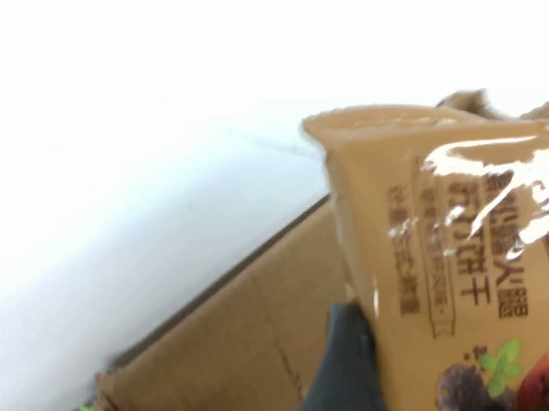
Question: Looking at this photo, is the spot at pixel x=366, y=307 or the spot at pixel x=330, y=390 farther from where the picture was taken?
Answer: The spot at pixel x=366, y=307.

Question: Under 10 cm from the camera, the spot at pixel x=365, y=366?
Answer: Yep.

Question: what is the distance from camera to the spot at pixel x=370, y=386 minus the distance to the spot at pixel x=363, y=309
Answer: Roughly -2.5 cm.

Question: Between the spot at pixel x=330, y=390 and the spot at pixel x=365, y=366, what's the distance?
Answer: Roughly 0.8 cm.

